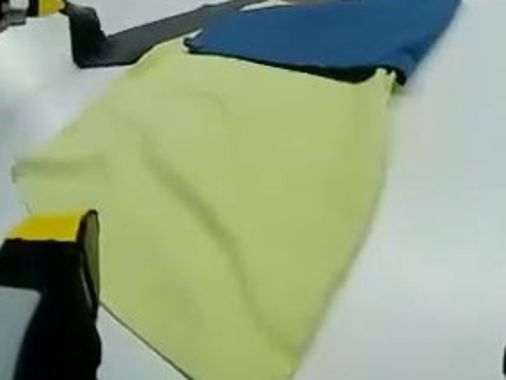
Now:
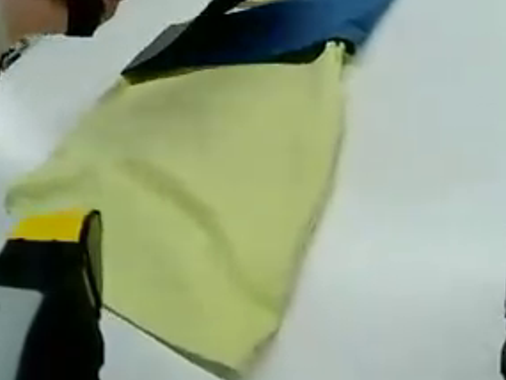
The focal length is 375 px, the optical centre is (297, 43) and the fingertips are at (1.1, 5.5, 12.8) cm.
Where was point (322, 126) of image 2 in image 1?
[363, 159]
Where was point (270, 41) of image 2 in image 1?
[314, 49]
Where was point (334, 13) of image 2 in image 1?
[385, 31]
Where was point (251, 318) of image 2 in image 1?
[267, 359]
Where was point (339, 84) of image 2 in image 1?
[386, 113]
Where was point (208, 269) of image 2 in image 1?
[225, 295]
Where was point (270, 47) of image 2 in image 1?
[314, 55]
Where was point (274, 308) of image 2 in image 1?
[292, 352]
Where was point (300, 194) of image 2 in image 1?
[335, 233]
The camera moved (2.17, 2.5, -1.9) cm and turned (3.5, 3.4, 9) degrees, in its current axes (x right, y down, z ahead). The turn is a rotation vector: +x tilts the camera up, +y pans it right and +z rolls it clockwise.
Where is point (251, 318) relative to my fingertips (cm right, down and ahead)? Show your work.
In image 1: (267, 359)
Lens distortion: too large to triangulate
Depth by eye ≈ 13.2 cm
Right of the camera ≈ -2.0 cm
Down from the camera ≈ 12.1 cm
From the fingertips = (right, down, depth) − fingertips = (-2.0, 12.1, 13.2) − (1.1, 5.5, 12.8) = (-3.1, 6.6, 0.4) cm
Is that point where the fingertips would close? no
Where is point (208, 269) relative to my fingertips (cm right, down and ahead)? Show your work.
In image 1: (225, 295)
Lens distortion: too large to triangulate
Depth by eye ≈ 16.4 cm
Right of the camera ≈ -4.6 cm
Down from the camera ≈ 11.6 cm
From the fingertips = (right, down, depth) − fingertips = (-4.6, 11.6, 16.4) − (1.1, 5.5, 12.8) = (-5.7, 6.1, 3.6) cm
Is that point where the fingertips would close? no
